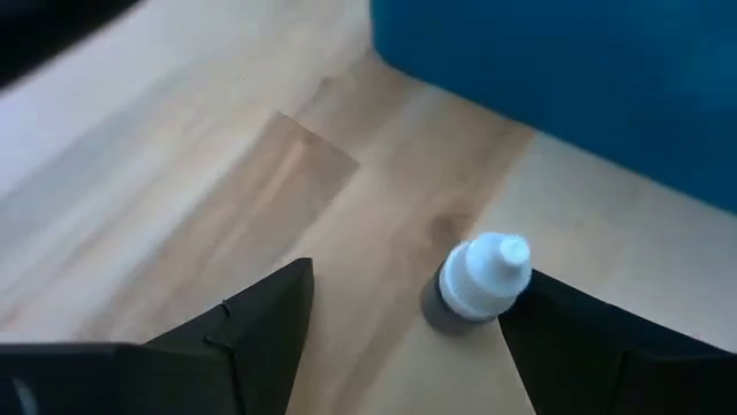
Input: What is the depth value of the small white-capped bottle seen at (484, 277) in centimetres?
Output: Estimated at 8.7 centimetres.
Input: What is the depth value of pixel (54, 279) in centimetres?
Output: Estimated at 11.1 centimetres.
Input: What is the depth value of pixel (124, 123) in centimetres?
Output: Estimated at 13.7 centimetres.
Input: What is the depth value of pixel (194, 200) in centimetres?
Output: Estimated at 12.6 centimetres.
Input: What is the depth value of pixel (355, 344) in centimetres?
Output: Estimated at 10.9 centimetres.
